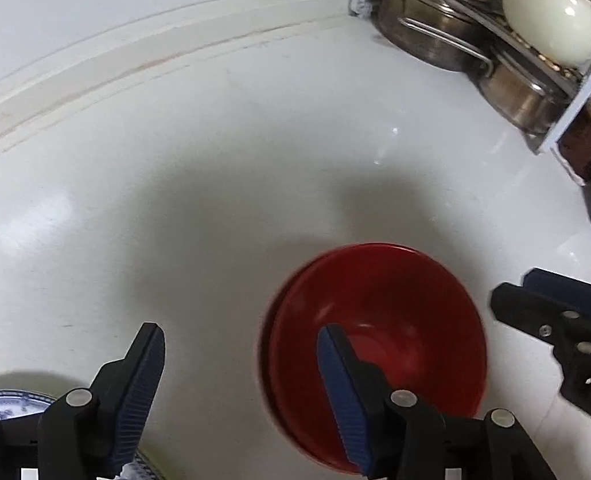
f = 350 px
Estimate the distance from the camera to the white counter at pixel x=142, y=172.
Around 27.5 cm
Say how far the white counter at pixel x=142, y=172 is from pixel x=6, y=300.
Around 15.6 cm
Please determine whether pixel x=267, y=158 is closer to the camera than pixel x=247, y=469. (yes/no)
No
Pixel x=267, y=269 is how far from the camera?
Around 25.2 cm
